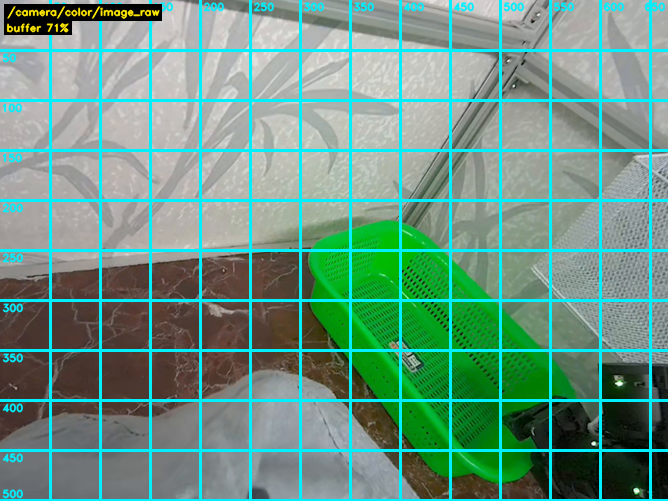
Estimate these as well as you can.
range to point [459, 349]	776 millimeters
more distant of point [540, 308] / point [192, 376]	point [540, 308]
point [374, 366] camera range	609 millimeters
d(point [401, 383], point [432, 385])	166 millimeters
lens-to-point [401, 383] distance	561 millimeters
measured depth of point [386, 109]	741 millimeters
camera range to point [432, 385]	707 millimeters
